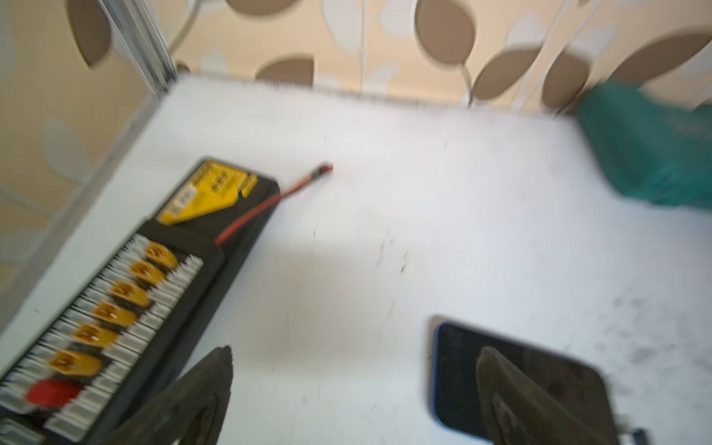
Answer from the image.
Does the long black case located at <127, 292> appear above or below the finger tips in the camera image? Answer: The long black case located at <127, 292> appears above the finger tips in the camera image.
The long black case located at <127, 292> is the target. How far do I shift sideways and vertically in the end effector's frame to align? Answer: It's 0.153 m to the left and 0.027 m down.
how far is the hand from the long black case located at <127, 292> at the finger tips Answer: Estimated at 0.169 m.
